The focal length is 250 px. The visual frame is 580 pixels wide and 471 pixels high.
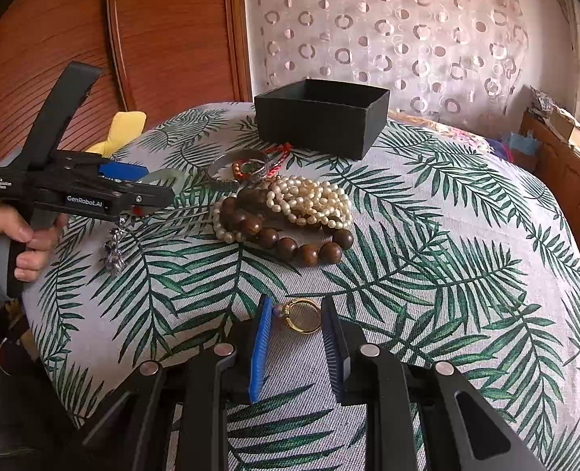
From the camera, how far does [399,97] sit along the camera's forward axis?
1.663m

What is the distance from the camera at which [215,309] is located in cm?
13.3

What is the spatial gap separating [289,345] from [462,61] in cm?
218.7

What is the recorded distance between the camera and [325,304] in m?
0.109

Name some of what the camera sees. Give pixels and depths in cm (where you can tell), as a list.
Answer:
- gold ring (302, 317)
- small purple crystal ornament (115, 252): 15.5 cm

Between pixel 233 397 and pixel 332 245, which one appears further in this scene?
pixel 332 245

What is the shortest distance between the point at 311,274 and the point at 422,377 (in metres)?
0.091

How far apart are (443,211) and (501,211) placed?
0.259ft

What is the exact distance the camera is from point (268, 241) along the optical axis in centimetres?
15.4

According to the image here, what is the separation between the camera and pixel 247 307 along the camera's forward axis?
5.25 inches

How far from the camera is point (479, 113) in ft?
4.516

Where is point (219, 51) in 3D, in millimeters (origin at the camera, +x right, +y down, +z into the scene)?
(-378, -975, 1002)

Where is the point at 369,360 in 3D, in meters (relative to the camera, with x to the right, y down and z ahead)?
(0.026, 0.040, 0.070)

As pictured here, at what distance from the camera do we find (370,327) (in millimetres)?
119

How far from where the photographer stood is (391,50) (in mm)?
1413

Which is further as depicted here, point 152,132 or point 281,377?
point 152,132

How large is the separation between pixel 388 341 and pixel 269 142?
247 millimetres

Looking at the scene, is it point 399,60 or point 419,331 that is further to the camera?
point 399,60
